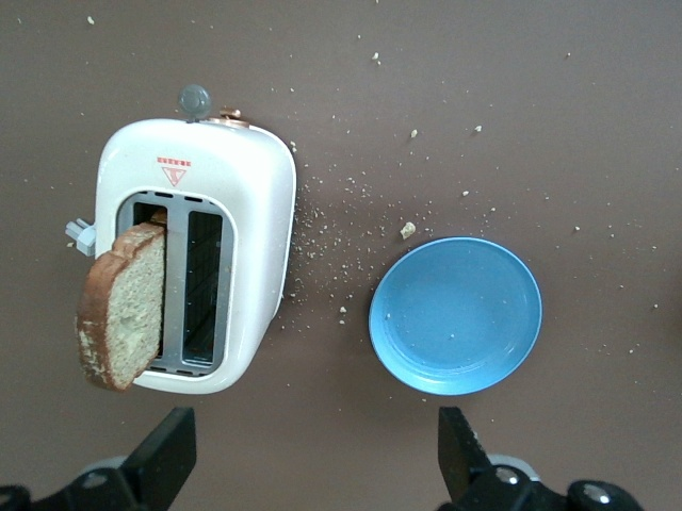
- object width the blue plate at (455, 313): 19.5 centimetres
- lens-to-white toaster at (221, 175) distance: 29.0 centimetres
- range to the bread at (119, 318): 26.5 centimetres
